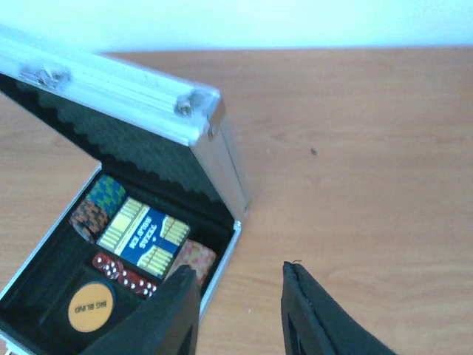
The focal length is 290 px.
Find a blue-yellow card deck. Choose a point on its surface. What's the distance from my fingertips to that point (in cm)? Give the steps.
Where the fingertips would meet: at (240, 279), depth ≈ 9.5 cm
Blue-yellow card deck: at (142, 234), depth ≈ 33.7 cm
Ahead = object depth - fingertip depth = 33.7 - 9.5 = 24.2 cm
Right of the fingertips ≈ -11.1 cm
Down from the fingertips ≈ 3.3 cm
Distance = √(ahead² + right² + down²) = √(24.2² + (-11.1)² + 3.3²) = 26.8 cm
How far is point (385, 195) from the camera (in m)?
0.373
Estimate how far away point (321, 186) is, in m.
0.383
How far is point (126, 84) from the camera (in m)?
0.154
